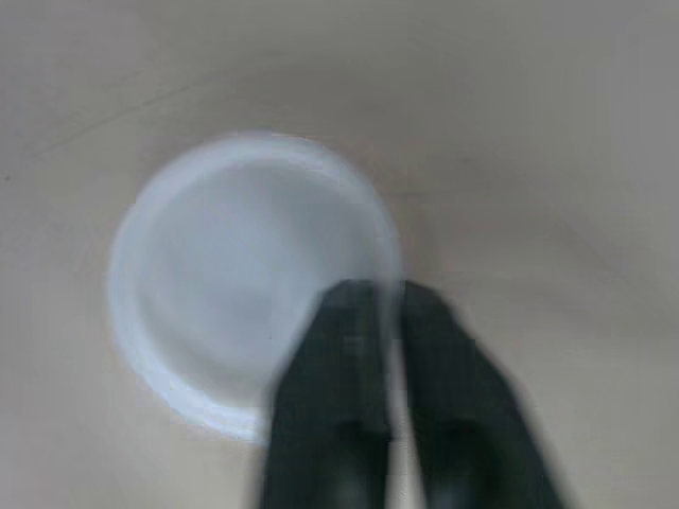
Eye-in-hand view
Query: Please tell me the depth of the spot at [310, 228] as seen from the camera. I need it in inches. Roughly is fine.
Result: 4 in or so.
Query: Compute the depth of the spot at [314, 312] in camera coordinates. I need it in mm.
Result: It's roughly 79 mm from the lens.
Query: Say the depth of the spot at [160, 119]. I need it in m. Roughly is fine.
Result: The spot at [160, 119] sits about 0.11 m away.
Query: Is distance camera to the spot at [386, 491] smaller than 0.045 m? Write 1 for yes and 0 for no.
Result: 0
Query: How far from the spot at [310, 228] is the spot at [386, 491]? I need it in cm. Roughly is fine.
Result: I get 6 cm.
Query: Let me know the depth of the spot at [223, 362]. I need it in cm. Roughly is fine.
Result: Its depth is about 10 cm.
